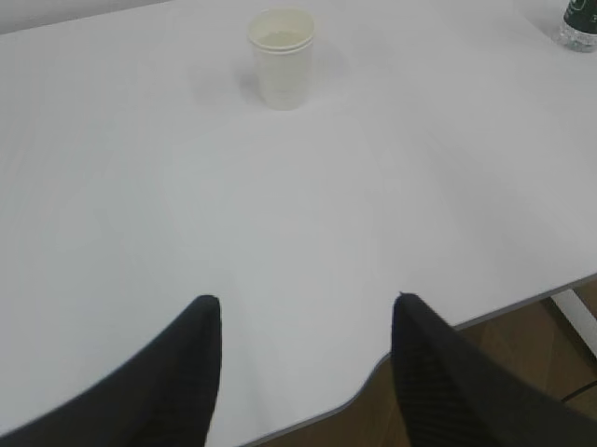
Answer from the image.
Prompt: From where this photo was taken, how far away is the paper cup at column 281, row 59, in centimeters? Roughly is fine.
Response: approx. 44 centimeters

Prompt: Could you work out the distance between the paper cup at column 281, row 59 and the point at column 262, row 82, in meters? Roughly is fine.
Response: approx. 0.05 meters

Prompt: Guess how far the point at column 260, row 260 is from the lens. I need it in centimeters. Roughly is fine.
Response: approx. 38 centimeters

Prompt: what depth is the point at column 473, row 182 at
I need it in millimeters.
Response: approx. 425 millimeters

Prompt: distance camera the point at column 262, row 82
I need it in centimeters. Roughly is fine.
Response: approx. 48 centimeters

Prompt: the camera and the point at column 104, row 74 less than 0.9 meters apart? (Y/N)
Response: Y

